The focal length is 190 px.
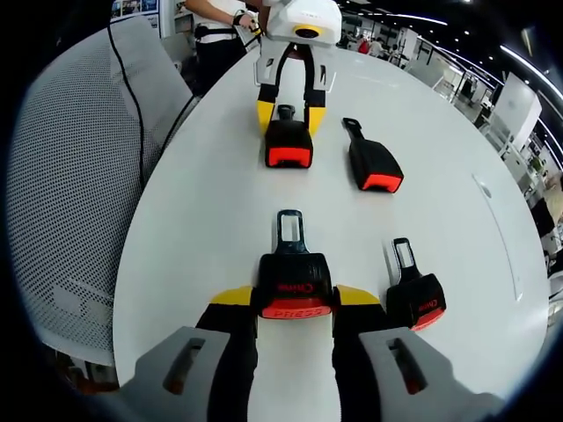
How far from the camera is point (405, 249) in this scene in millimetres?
150

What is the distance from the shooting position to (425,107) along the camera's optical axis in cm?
45.6

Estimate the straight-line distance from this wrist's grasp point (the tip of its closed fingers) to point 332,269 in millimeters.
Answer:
39

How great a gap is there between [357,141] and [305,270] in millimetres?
171

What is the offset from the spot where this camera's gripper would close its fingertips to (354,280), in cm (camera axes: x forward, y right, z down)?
(1.3, 5.0, -0.4)

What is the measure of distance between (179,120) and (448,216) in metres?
0.457

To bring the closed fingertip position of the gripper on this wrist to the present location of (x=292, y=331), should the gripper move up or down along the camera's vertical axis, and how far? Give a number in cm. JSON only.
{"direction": "down", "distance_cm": 2.5}

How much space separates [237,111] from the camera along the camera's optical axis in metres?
0.283

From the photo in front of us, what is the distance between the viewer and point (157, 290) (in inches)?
4.62

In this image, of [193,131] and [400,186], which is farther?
[193,131]

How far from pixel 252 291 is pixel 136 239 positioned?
13.8 centimetres

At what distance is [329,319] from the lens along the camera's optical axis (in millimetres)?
120

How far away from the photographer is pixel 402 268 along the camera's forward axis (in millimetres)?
136

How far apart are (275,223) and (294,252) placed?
34 millimetres

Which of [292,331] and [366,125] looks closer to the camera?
[292,331]

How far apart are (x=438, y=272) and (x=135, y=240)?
0.316m

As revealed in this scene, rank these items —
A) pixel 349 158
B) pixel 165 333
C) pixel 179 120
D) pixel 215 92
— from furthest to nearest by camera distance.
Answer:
pixel 215 92, pixel 179 120, pixel 349 158, pixel 165 333

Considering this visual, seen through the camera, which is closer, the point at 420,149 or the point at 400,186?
the point at 400,186

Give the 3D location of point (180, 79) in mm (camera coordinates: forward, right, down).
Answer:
(254, -213, -259)

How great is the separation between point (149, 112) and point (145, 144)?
0.060 metres

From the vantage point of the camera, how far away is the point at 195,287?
125 mm

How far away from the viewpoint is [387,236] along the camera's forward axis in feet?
0.540

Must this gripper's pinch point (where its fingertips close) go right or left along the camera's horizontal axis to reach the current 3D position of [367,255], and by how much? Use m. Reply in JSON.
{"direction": "right", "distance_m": 0.066}

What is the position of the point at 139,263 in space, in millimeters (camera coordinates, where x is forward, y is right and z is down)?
(127, -138, 49)

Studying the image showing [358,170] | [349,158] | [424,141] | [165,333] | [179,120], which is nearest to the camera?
[165,333]

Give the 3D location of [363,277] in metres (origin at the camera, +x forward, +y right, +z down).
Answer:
(0.141, 0.063, 0.056)

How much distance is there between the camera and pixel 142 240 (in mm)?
140
